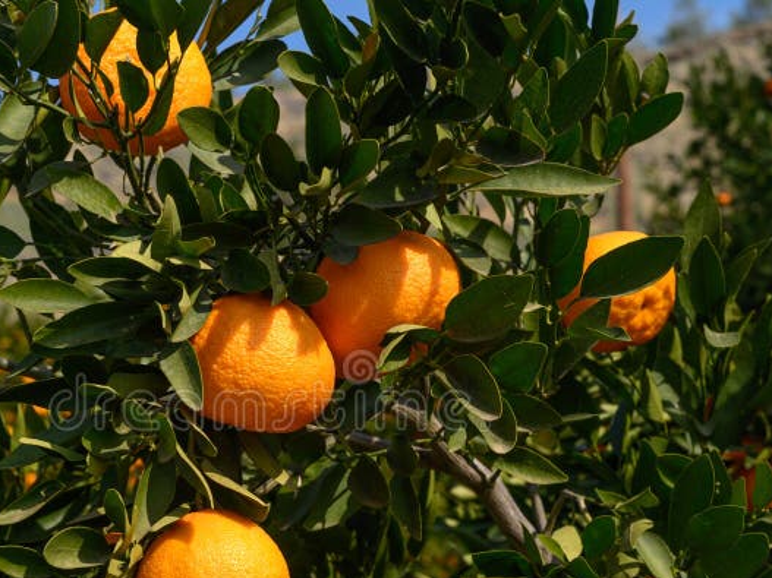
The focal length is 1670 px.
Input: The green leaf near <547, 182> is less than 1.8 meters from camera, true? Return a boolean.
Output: true
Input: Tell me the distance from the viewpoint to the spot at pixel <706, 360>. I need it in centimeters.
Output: Roughly 96.7 centimeters from the viewpoint.
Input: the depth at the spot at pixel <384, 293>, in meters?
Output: Looks like 0.738 meters.
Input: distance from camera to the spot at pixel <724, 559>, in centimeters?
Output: Close to 76.7 centimeters.
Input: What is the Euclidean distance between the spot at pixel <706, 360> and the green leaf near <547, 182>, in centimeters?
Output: 26.7 centimeters
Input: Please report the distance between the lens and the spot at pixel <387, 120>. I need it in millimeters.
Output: Its depth is about 748 millimeters.
